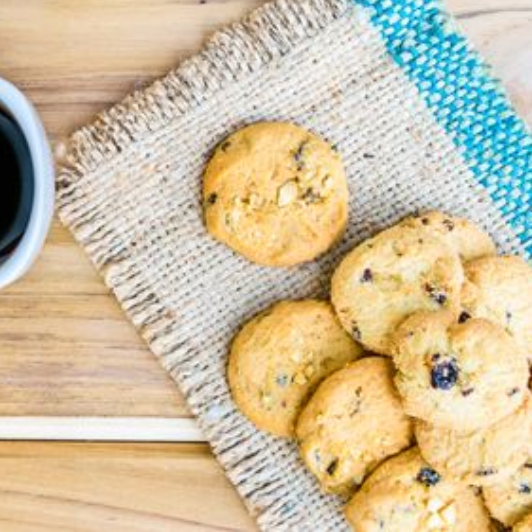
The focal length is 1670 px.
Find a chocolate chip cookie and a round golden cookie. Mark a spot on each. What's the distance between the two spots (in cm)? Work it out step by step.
Chocolate chip cookie: pixel (394, 283), depth ≈ 63.9 cm
Round golden cookie: pixel (275, 194), depth ≈ 65.0 cm
Gap in the image plane ≈ 5.6 cm
Depth gap = 65.0 - 63.9 = 1.1 cm
Straight-line distance = √(gap in the image plane² + depth gap²) = √(5.6² + 1.1²) = 5.7 cm
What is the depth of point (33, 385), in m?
0.683
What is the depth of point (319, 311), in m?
0.655
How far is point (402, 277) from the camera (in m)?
0.638
